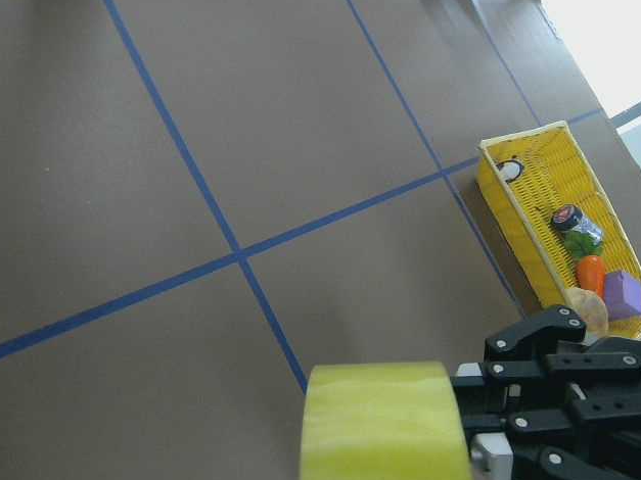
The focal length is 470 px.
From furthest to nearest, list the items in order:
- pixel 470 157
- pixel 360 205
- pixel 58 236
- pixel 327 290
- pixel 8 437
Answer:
pixel 470 157, pixel 360 205, pixel 327 290, pixel 58 236, pixel 8 437

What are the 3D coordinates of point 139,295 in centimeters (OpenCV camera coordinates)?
(-16.0, 4.9, 41.8)

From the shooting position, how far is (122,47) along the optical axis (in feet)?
1.642

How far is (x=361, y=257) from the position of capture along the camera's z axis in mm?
580

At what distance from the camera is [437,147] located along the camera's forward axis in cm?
75.4

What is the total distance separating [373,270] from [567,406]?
37.8 cm

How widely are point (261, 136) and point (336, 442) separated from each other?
1.510 ft

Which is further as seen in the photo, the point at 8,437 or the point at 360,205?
the point at 360,205

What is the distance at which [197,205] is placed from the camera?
48.2cm

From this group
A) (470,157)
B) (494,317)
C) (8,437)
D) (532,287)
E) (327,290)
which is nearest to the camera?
(8,437)

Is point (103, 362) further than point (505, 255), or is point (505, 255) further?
point (505, 255)

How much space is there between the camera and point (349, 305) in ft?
1.779

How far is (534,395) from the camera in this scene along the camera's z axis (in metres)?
0.228

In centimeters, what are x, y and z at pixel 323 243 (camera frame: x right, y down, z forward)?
(0.4, 0.4, 55.5)

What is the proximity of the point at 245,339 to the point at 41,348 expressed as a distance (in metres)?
0.172

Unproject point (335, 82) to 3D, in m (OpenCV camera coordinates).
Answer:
(0.022, -0.224, 0.675)

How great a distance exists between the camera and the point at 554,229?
843mm

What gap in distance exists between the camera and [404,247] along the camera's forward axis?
0.628m

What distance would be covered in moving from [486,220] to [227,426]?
0.518 m

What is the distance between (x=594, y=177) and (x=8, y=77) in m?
0.904

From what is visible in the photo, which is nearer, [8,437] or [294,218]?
[8,437]

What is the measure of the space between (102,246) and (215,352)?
138 millimetres

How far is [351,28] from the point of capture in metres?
0.745
